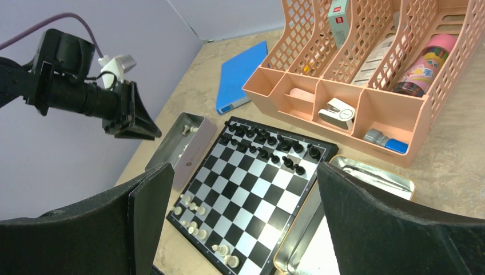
- how far from the board at pixel column 257, row 183 are the gripper tips right now
a. 32.6cm
b. 11.1cm
c. 19.1cm
- a.
